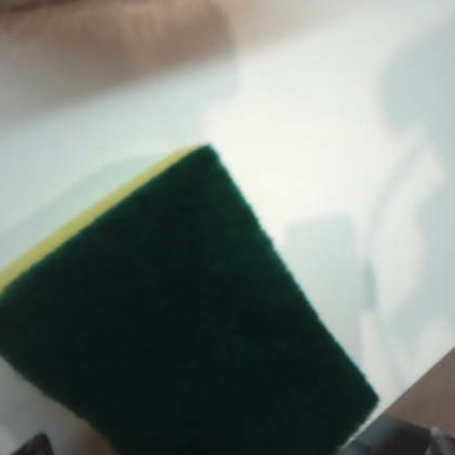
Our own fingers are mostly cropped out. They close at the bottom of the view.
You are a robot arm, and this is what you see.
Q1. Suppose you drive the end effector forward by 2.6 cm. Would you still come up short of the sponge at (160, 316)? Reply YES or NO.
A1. YES

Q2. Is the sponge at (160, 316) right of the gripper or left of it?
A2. left

